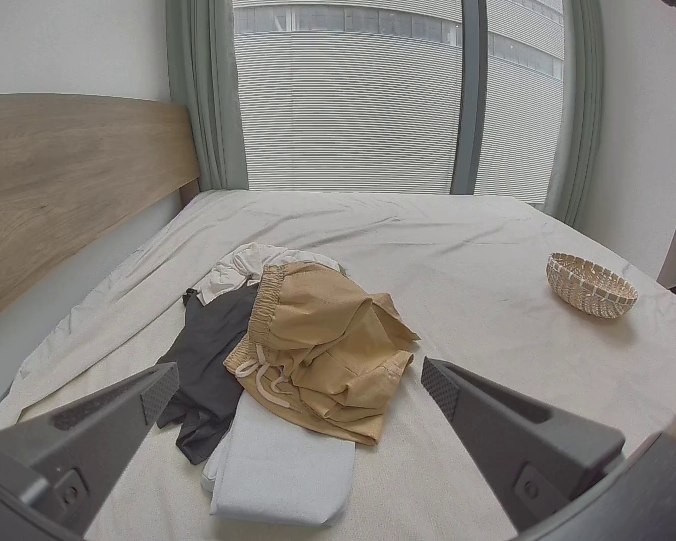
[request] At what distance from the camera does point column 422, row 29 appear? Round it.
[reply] Approx. 1.11 metres
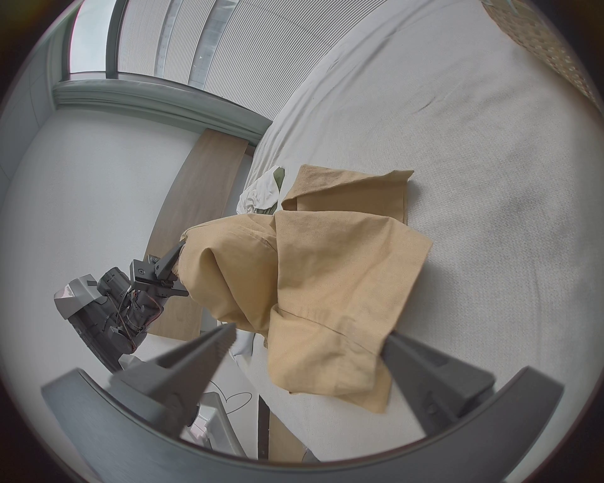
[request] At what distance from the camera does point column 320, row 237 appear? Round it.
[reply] Approx. 0.15 metres
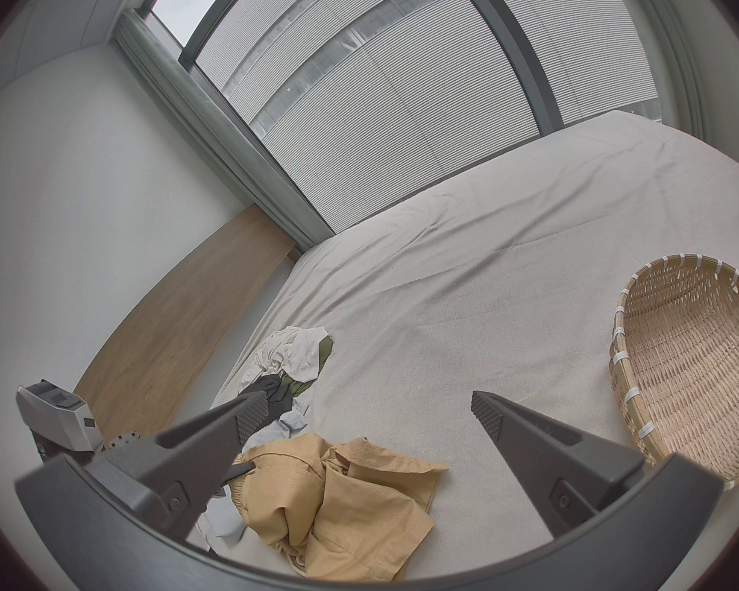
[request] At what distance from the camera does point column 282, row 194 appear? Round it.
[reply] Approx. 1.17 metres
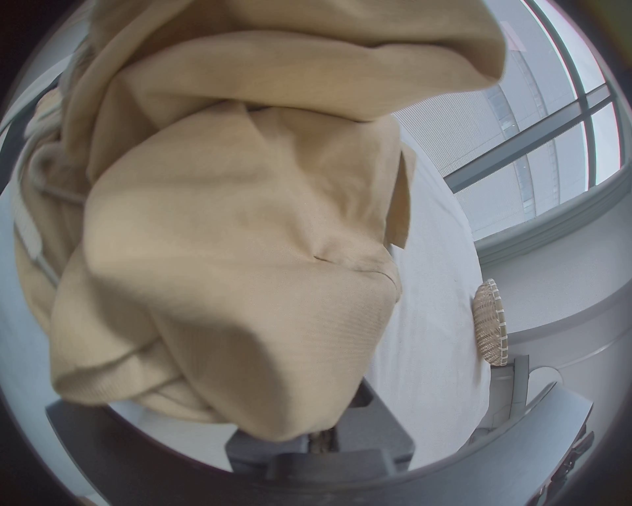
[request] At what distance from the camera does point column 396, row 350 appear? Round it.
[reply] Approx. 0.16 metres
